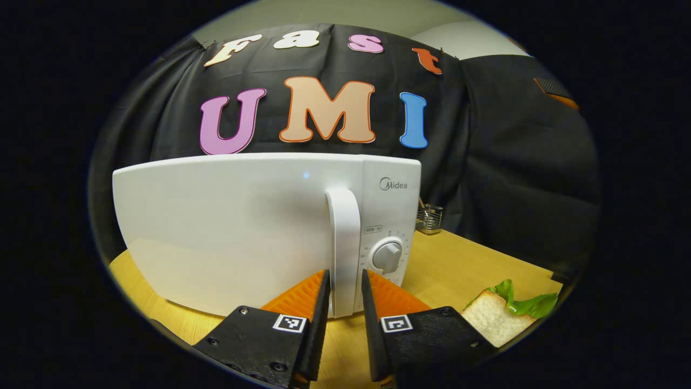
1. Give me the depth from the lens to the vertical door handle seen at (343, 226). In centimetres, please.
Approximately 12.6 centimetres.
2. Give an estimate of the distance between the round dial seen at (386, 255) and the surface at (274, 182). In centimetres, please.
My estimate is 13.2 centimetres.
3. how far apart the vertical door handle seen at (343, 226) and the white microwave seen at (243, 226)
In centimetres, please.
My estimate is 8.6 centimetres.
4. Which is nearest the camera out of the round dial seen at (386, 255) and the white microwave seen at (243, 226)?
The white microwave is closer to the camera.
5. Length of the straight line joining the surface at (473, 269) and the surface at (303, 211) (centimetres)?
Somewhere around 41.3 centimetres.
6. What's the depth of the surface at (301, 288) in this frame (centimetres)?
Maybe 11.0 centimetres.
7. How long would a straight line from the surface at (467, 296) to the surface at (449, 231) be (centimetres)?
Close to 73.5 centimetres.
